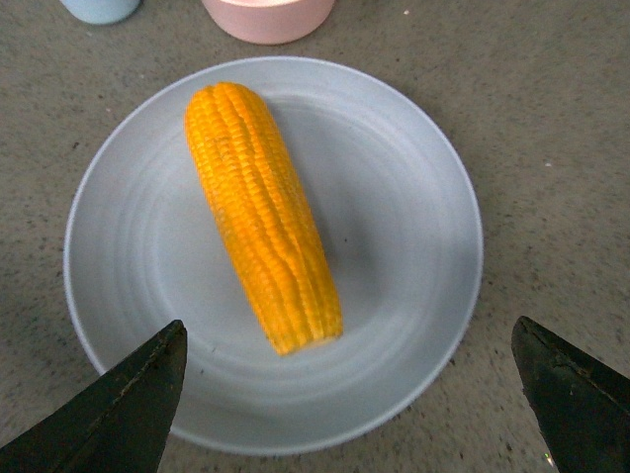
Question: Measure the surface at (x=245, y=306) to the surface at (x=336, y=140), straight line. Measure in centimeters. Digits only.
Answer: 12

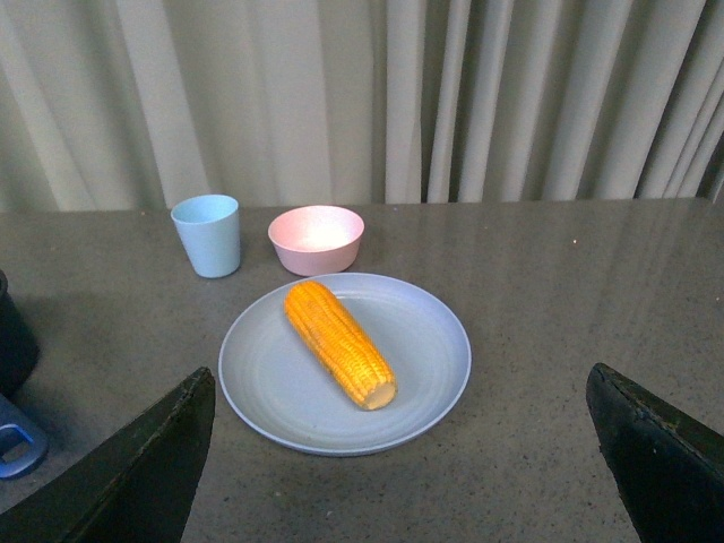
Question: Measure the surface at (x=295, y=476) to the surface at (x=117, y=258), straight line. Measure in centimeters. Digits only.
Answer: 42

